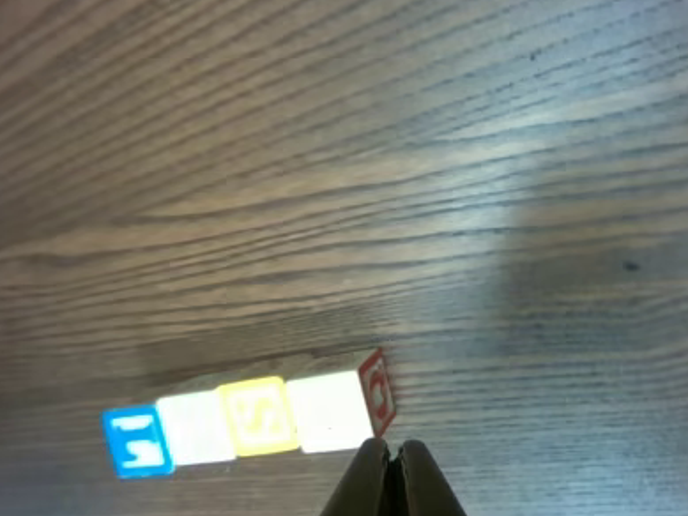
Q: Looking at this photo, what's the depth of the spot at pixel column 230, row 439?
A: 23.1 centimeters
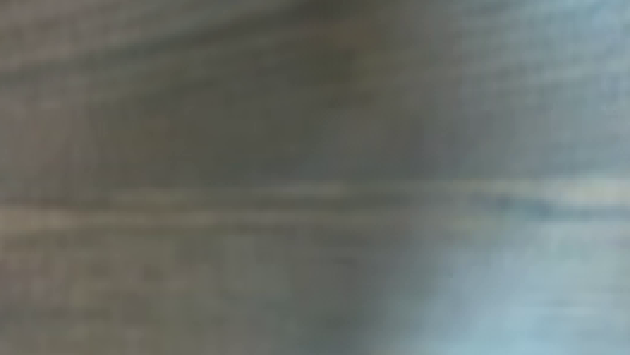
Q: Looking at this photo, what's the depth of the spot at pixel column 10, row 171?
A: 29.1 centimeters
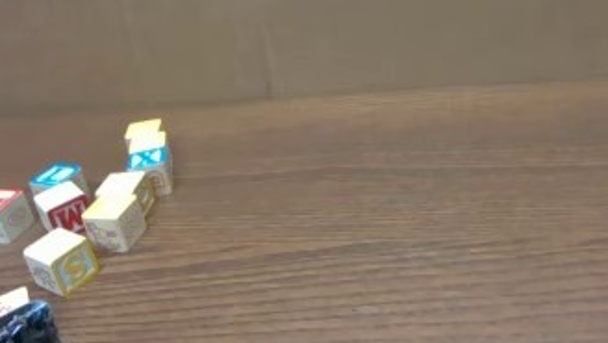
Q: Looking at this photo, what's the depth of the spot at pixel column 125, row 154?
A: 58.8 centimeters
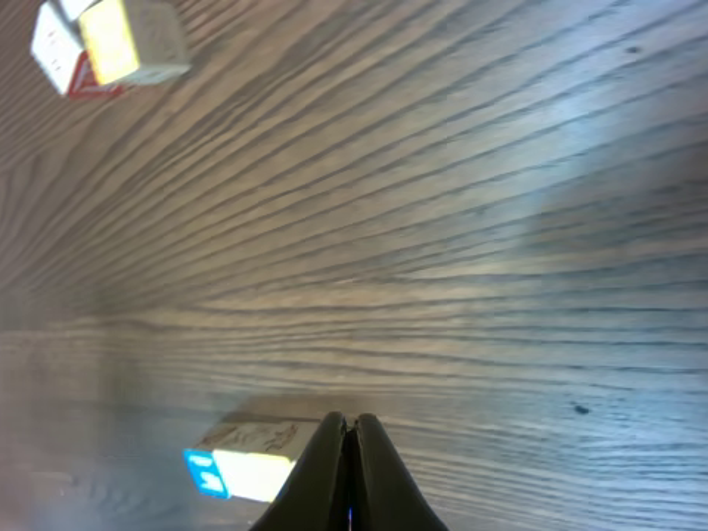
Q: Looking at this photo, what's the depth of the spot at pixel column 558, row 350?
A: 17.4 centimeters
